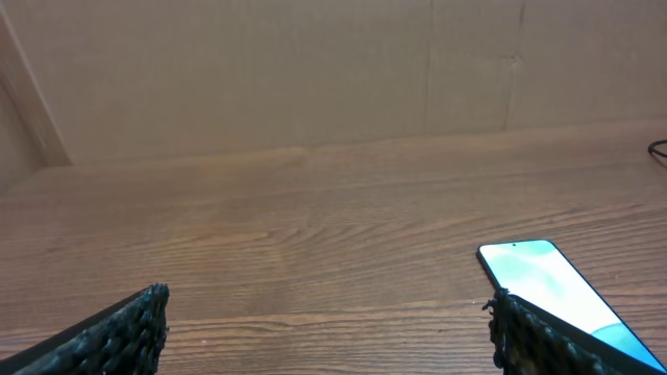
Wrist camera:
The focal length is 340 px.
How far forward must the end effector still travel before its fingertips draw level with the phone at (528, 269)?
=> Something like 17.3 cm.
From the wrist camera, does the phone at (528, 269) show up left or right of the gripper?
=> Right, no doubt.
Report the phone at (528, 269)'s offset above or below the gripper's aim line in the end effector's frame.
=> Move 12.9 cm down.
